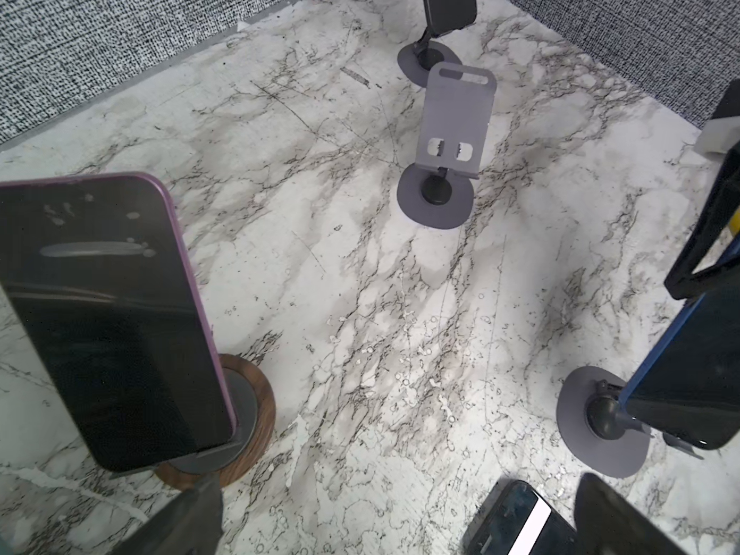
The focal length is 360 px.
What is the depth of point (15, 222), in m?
0.142
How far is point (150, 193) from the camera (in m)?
0.152
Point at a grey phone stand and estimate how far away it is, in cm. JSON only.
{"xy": [436, 189], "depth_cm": 37.0}
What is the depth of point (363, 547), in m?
0.252
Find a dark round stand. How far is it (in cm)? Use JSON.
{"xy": [613, 448], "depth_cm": 29.8}
